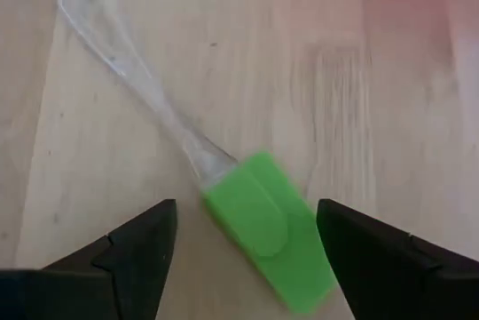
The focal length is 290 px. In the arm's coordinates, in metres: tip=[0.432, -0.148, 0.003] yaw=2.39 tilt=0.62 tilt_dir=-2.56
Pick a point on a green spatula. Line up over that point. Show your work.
Green spatula: pixel (261, 212)
Where the gripper would land: (244, 212)
Gap right in the picture ≈ 0.001 m
Gap up in the picture ≈ -0.001 m
Picture right, in the arm's axes = (cos(yaw), sin(yaw)) = (cos(2.39), sin(2.39)) = (-0.731, 0.683)
Picture up, in the arm's axes = (-sin(yaw), cos(yaw)) = (-0.683, -0.731)
Move = gap right × picture right + gap up × picture up = 0.001 × (-0.731, 0.683) + (-0.001) × (-0.683, -0.731) = (0.000, 0.001) m
Target = tip + move = (0.432, -0.148) + (0.000, 0.001) = (0.432, -0.147) m
Length of the move = √(0.000² + 0.001²) = 0.001 m
Lined up before the move (within 0.02 m)? 0.001 < 0.02, so yes
